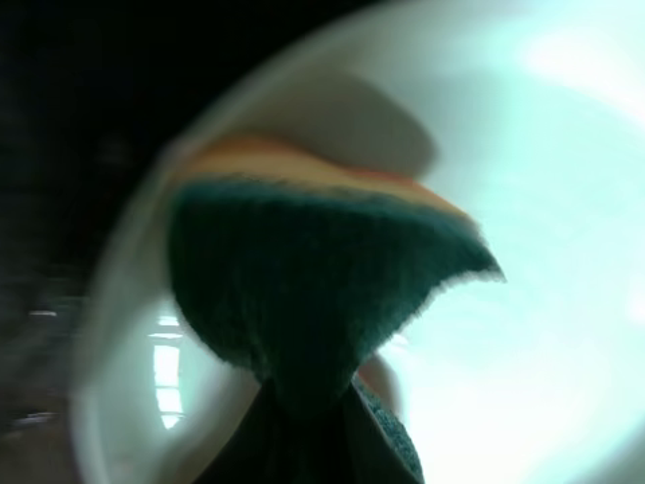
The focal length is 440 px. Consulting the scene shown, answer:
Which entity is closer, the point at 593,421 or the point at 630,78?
the point at 630,78

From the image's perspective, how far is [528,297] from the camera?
0.413 ft

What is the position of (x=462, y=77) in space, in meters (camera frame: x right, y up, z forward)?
(0.032, 0.037, 0.100)

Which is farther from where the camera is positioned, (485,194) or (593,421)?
(593,421)

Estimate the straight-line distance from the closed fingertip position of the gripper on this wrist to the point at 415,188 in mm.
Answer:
55

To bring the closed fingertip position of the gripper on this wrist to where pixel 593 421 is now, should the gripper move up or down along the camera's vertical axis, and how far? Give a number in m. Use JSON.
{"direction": "down", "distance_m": 0.027}

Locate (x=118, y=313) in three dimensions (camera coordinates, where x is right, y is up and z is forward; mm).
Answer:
(-49, -17, 102)

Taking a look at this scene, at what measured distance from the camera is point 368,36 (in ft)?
0.303

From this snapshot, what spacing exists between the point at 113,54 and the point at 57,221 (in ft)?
0.124

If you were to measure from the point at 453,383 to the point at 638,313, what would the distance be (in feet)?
0.202

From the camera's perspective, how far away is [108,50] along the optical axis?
8.5 centimetres

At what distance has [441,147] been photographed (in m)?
0.106

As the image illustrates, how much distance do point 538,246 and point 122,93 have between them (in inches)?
4.31

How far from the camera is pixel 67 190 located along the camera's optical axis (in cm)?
9.2

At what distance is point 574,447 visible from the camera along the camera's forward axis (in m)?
0.151

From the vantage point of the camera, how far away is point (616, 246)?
12.6 centimetres

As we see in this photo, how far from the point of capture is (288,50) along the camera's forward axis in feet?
0.301

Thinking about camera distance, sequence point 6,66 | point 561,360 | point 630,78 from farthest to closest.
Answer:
point 561,360 > point 630,78 > point 6,66

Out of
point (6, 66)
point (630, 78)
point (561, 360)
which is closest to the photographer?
point (6, 66)

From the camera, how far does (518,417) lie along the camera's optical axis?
14.2 cm

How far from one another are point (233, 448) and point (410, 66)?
83 millimetres

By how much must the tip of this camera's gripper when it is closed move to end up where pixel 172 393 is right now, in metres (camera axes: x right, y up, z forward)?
(-0.035, -0.005, 0.016)

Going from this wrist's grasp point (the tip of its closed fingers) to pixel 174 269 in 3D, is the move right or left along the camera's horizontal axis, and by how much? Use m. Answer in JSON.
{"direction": "left", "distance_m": 0.030}

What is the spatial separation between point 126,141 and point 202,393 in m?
0.065

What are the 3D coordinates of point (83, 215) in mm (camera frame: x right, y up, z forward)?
(-53, 6, 94)

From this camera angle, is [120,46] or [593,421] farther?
[593,421]

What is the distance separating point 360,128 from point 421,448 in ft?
0.330
